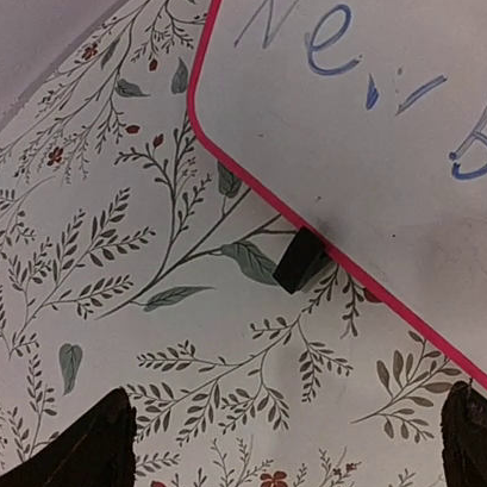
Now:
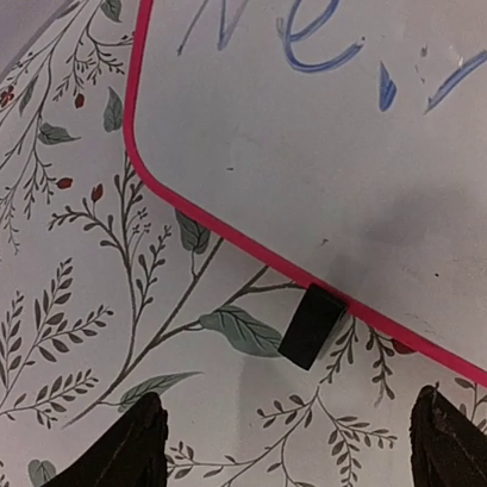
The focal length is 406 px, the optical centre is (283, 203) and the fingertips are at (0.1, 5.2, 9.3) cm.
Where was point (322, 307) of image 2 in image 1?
[307, 246]
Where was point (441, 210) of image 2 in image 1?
[401, 187]
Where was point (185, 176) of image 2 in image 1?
[227, 137]
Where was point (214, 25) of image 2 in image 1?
[262, 29]
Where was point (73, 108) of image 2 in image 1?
[147, 70]
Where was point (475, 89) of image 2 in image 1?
[432, 103]
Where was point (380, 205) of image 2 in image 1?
[359, 178]
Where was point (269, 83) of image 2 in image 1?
[294, 78]
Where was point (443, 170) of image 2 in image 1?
[404, 158]
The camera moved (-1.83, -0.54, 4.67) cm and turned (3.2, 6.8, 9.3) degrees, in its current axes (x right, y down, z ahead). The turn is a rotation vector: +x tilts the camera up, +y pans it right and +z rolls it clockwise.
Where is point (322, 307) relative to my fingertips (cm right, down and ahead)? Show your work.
Match in image 1: (307, 246)
Lens distortion: small
Without the rotation = (307, 246) rotated by (-3.2, -6.8, -9.3) degrees = (267, 268)
Disparity in x = 267 - 322 = -55 px
Pixels from centre = 267 - 283 = -16 px
Depth = (focal length * move right - pixels from centre * move ahead) / disparity = (406 * (-1.83) - (-16) * 4.67) / (-55) = (-742.98 - (-74.72)) / (-55) = -668.26 / (-55) = 12.2 cm
Right of the camera = (x - centre x) * depth / focal length = (322 - 283) * 12.2 / 406 = 1.2 cm
Down from the camera = (y - centre y) * depth / focal length = (307 - 203) * 12.2 / 406 = 3.1 cm
Offset = (right, down, depth) - fingertips = (1.2, 3.1, 12.2) - (0.1, 5.2, 9.3) = (1.1, -2.1, 2.9) cm
Would closing now pinch that exact spot? no
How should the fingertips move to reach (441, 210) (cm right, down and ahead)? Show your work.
Match in image 1: (401, 187)
Lens distortion: small
Without the rotation = (401, 187) rotated by (-3.2, -6.8, -9.3) degrees = (348, 195)
Disparity in x = 348 - 441 = -93 px
Pixels from centre = 348 - 283 = 65 px
Depth = (focal length * move right - pixels from centre * move ahead) / disparity = (406 * (-1.83) - 65 * 4.67) / (-93) = (-742.98 - 303.55) / (-93) = -1046.53 / (-93) = 11.3 cm
Right of the camera ≈ 4.6 cm
Down from the camera ≈ 0.2 cm
Offset = (right, down, depth) - fingertips = (4.6, 0.2, 11.3) - (0.1, 5.2, 9.3) = (4.5, -5.0, 2.0) cm
Would closing now pinch that exact spot? no
